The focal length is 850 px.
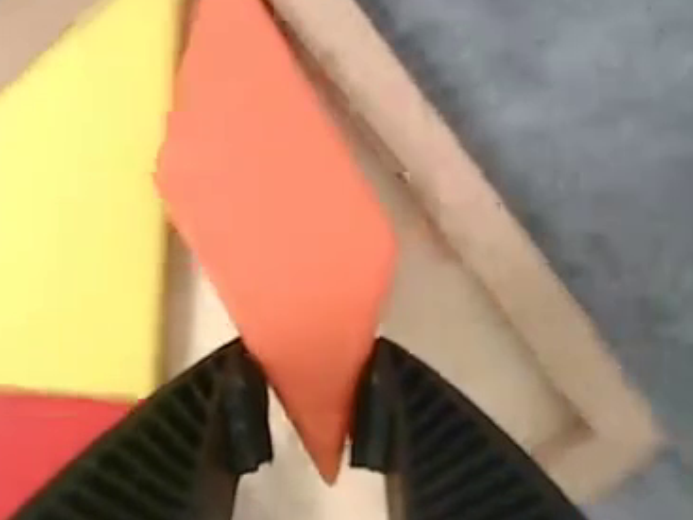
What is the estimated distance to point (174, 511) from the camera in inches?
3.64

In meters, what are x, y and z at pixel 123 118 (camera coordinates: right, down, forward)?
(-0.033, -0.021, 0.127)

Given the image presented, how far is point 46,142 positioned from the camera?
127 mm

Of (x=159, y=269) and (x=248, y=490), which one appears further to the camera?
(x=248, y=490)

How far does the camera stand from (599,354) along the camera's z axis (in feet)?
0.481

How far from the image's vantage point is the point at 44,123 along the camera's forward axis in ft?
0.415

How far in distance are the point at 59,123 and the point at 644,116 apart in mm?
94

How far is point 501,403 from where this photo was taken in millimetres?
155

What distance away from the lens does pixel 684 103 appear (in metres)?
0.143

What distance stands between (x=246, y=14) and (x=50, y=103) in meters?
0.033

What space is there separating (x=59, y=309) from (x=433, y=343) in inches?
2.46

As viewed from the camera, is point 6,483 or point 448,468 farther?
point 6,483

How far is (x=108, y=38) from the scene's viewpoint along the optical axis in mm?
124

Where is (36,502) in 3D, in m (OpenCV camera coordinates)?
(-0.032, 0.025, 0.091)

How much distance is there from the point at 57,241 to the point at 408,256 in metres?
0.057

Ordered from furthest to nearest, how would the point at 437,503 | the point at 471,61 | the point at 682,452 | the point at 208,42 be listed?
the point at 682,452, the point at 471,61, the point at 208,42, the point at 437,503

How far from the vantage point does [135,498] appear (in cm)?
9.3

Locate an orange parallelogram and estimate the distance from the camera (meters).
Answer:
(274,205), 0.117 meters
